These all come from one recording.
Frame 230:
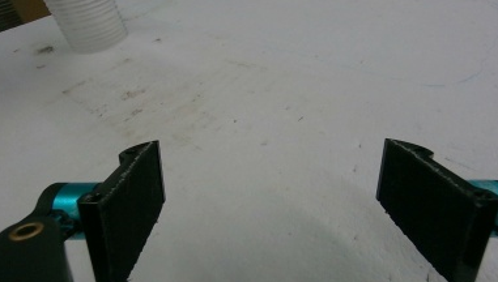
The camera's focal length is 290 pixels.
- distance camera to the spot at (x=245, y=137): 0.184 m.
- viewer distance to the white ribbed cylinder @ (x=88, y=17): 0.303 m.
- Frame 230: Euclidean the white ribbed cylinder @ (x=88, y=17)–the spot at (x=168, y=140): 0.212 m.
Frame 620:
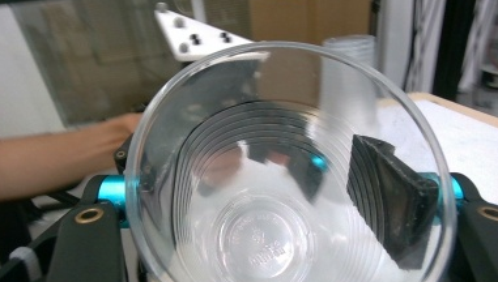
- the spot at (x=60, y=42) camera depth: 2.013 m.
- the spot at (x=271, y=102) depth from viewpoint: 0.147 m.
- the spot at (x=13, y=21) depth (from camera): 1.976 m.
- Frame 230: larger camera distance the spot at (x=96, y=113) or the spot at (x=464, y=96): The spot at (x=96, y=113).
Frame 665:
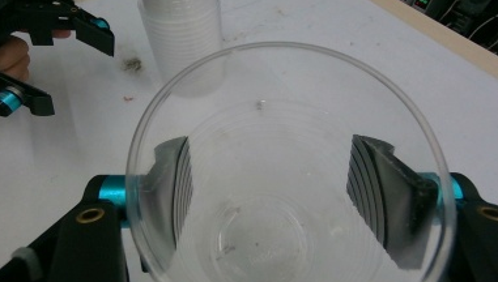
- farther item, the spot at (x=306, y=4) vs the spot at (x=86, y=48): The spot at (x=306, y=4).
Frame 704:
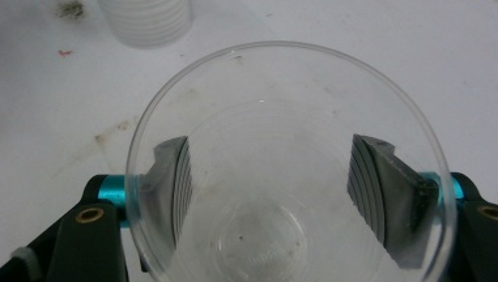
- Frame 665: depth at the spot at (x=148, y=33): 0.247 m.
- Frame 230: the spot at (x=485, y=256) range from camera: 0.115 m.
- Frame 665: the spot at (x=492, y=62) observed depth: 0.352 m.
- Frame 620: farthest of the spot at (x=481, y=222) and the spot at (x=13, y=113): The spot at (x=13, y=113).
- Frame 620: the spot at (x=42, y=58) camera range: 2.061 m.
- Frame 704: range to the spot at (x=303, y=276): 0.143 m.
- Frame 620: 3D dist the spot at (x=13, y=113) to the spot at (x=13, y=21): 0.723 m.
